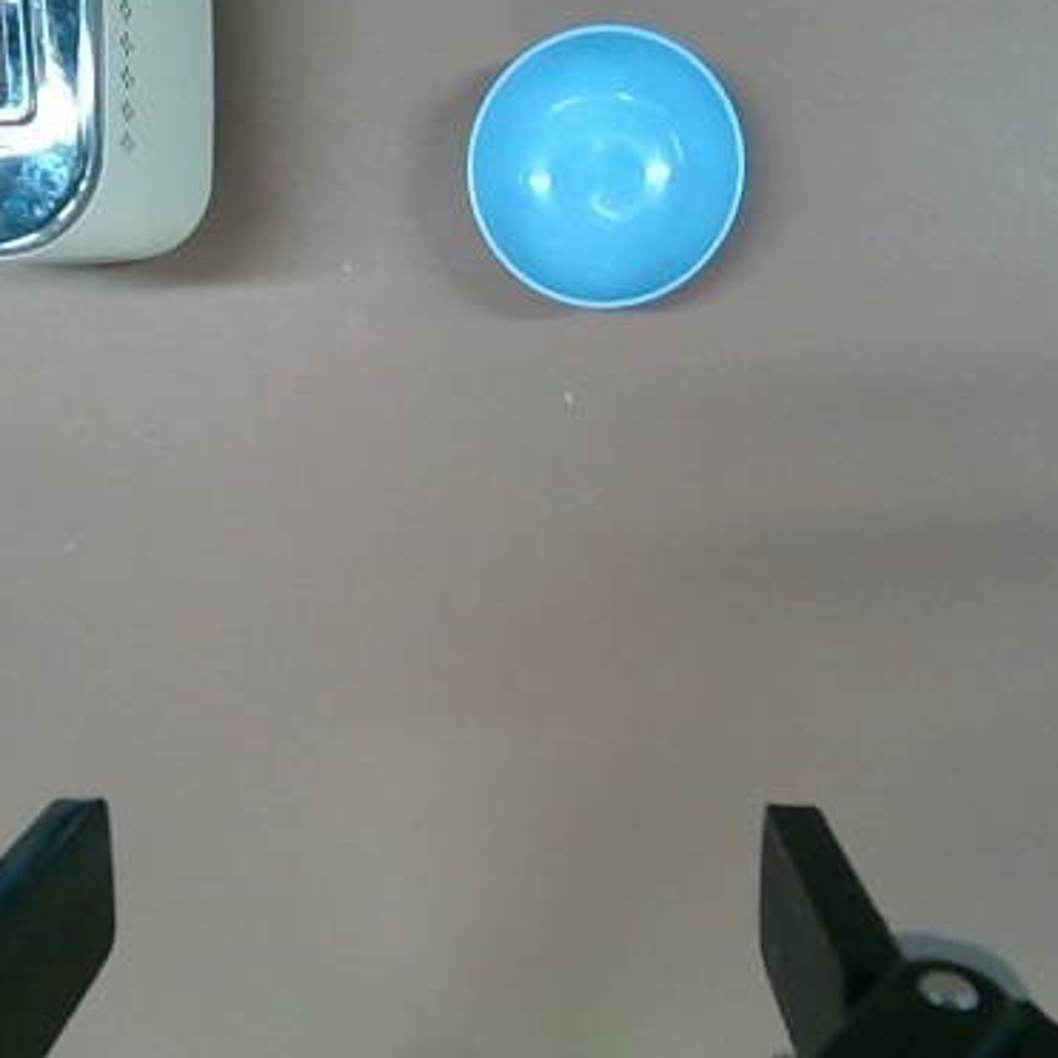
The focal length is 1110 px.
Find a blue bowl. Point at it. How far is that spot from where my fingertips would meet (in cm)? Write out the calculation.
Where the fingertips would meet: at (435, 872), depth ~ 16.4 cm
Blue bowl: at (605, 169), depth ~ 57.2 cm
Forward = object depth - fingertip depth = 57.2 - 16.4 = 40.8 cm
Right of the fingertips ~ 6.3 cm
Down from the fingertips ~ -21.0 cm
Total distance = sqrt(forward**2 + right**2 + down**2) = sqrt(40.8**2 + 6.3**2 + (-21.0)**2) = 46.3 cm
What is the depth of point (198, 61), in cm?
54.7
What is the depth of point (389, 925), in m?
0.667
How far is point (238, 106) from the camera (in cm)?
59.1
